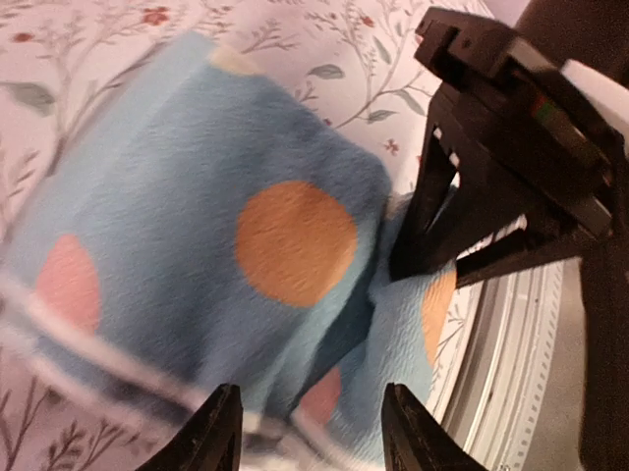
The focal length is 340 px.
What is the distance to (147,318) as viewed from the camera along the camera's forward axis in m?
0.10

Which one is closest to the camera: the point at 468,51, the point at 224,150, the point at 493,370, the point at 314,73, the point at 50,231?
the point at 468,51

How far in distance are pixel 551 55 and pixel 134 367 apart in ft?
0.53

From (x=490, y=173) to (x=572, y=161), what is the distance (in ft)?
0.08

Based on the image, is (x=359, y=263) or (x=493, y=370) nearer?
(x=359, y=263)

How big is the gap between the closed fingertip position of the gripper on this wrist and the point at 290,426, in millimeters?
34

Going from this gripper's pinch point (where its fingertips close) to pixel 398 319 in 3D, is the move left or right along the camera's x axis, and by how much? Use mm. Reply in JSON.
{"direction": "right", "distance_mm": 31}

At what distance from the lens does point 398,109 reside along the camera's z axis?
0.19 meters

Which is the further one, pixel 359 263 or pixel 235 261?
pixel 359 263

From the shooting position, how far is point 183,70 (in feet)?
0.40

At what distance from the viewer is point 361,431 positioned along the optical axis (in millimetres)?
102

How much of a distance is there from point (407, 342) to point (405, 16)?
0.821 ft

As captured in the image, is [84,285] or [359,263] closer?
[84,285]

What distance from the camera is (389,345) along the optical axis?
11.2cm

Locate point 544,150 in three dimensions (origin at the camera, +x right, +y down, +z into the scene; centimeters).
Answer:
(5.7, -1.9, 6.6)

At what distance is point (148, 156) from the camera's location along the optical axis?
10.9 cm

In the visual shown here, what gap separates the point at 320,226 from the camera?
0.13 meters

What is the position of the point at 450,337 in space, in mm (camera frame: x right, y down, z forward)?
(83, 63, 181)

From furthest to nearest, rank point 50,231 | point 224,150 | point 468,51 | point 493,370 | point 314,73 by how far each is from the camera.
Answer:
point 493,370 → point 314,73 → point 224,150 → point 50,231 → point 468,51

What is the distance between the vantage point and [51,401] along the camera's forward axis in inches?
3.09

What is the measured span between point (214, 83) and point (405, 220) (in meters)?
0.10

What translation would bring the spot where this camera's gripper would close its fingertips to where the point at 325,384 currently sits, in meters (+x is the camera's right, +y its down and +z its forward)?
(0.005, 0.008, 0.027)

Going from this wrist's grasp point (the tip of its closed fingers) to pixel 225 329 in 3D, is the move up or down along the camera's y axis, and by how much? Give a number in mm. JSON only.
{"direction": "up", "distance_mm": 18}

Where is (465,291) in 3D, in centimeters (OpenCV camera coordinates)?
(9.8, 3.9, 19.6)

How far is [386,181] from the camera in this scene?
0.16 m

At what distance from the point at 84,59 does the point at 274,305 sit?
126 millimetres
